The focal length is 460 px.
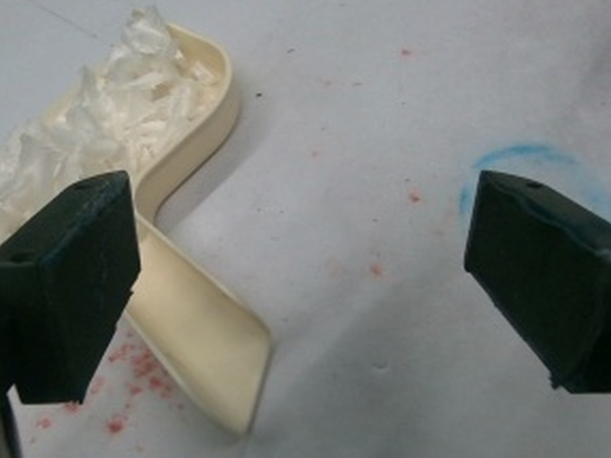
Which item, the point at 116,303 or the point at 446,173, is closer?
the point at 116,303

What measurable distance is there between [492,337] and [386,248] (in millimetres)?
40

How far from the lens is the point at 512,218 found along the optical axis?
0.296 ft

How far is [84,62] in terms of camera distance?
0.24m

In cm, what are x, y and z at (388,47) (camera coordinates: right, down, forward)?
(3.5, -7.6, 19.6)

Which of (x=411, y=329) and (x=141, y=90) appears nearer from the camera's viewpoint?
(x=411, y=329)

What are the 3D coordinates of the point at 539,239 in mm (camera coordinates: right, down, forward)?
(41, 2, 84)

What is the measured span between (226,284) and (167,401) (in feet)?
0.13

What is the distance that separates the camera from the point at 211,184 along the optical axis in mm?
177

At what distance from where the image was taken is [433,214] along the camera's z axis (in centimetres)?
15.2

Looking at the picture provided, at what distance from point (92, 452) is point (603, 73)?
20.9 centimetres

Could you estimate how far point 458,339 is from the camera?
0.428ft

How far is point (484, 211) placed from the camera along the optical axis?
0.10m

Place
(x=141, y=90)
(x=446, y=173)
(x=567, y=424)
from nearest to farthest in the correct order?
1. (x=567, y=424)
2. (x=446, y=173)
3. (x=141, y=90)

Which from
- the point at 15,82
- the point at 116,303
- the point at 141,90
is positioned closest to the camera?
the point at 116,303

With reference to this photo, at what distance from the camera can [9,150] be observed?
168 mm

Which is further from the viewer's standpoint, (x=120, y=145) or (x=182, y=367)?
(x=120, y=145)

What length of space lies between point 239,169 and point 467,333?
0.10 metres

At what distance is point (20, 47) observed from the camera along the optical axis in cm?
26.2

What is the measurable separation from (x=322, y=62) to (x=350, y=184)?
0.07m

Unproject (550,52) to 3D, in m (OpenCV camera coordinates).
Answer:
(0.091, -0.066, 0.176)

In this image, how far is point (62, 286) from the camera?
7.2cm

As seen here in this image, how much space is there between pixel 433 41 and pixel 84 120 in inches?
5.59
